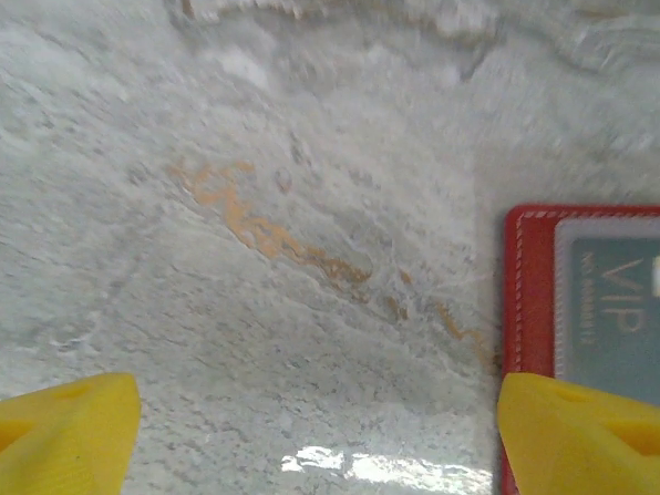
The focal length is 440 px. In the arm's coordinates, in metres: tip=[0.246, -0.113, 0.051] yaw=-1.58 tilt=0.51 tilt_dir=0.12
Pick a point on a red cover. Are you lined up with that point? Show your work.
Red cover: pixel (529, 234)
Where the gripper would land: (327, 357)
Gap right in the picture ≈ 0.060 m
Gap up in the picture ≈ 0.038 m
Picture right, in the arm's axes = (cos(yaw), sin(yaw)) = (cos(-1.58), sin(-1.58)) = (-0.009, -1.000)
Picture up, in the arm's axes = (-sin(yaw), cos(yaw)) = (1.000, -0.009)
Move = gap right · picture right + gap up · picture up = 0.060 · (-0.009, -1.000) + 0.038 · (1.000, -0.009) = (0.037, -0.060) m
Target = tip + move = (0.246, -0.113) + (0.037, -0.060) = (0.283, -0.173) m
Length of the move = √(0.037² + (-0.060)²) = 0.070 m
Lined up (within 0.02 m)? 0.070 ≥ 0.02, so no
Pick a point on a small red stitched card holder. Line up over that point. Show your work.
Small red stitched card holder: pixel (580, 264)
Where the gripper would land: (327, 357)
Gap right in the picture ≈ 0.072 m
Gap up in the picture ≈ 0.029 m
Picture right, in the arm's axes = (cos(yaw), sin(yaw)) = (cos(-1.58), sin(-1.58)) = (-0.009, -1.000)
Picture up, in the arm's axes = (-sin(yaw), cos(yaw)) = (1.000, -0.009)
Move = gap right · picture right + gap up · picture up = 0.072 · (-0.009, -1.000) + 0.029 · (1.000, -0.009) = (0.028, -0.072) m
Target = tip + move = (0.246, -0.113) + (0.028, -0.072) = (0.274, -0.185) m
Length of the move = √(0.028² + (-0.072)²) = 0.077 m
Lined up to begin with (within 0.02 m)? 0.077 ≥ 0.02, so no
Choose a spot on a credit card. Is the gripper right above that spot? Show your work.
Credit card: pixel (608, 256)
Where the gripper would land: (327, 357)
Gap right in the picture ≈ 0.079 m
Gap up in the picture ≈ 0.031 m
Picture right, in the arm's axes = (cos(yaw), sin(yaw)) = (cos(-1.58), sin(-1.58)) = (-0.009, -1.000)
Picture up, in the arm's axes = (-sin(yaw), cos(yaw)) = (1.000, -0.009)
Move = gap right · picture right + gap up · picture up = 0.079 · (-0.009, -1.000) + 0.031 · (1.000, -0.009) = (0.030, -0.079) m
Target = tip + move = (0.246, -0.113) + (0.030, -0.079) = (0.276, -0.192) m
Length of the move = √(0.030² + (-0.079)²) = 0.085 m
Lined up (within 0.02 m)? 0.085 ≥ 0.02, so no
